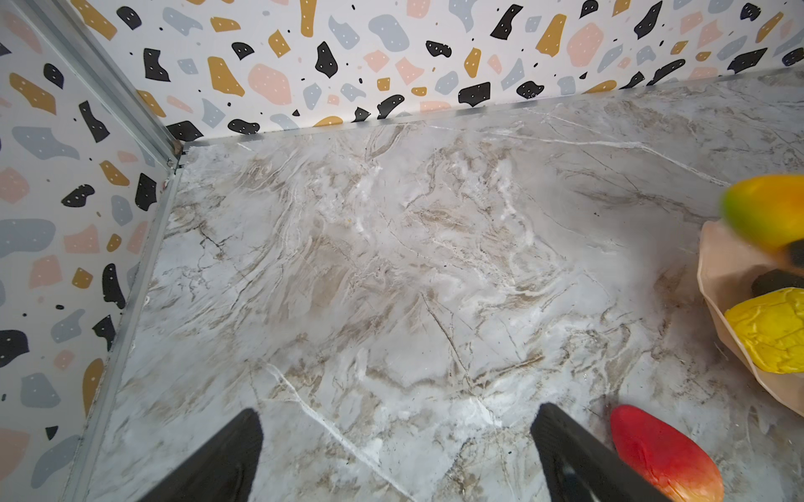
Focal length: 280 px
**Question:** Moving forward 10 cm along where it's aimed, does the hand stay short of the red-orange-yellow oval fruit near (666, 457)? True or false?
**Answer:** false

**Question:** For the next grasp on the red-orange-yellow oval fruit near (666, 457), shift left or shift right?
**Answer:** That's right.

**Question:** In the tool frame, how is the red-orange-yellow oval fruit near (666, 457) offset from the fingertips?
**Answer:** You'd move 20.8 cm to the right, 13.2 cm down and 6.5 cm forward.

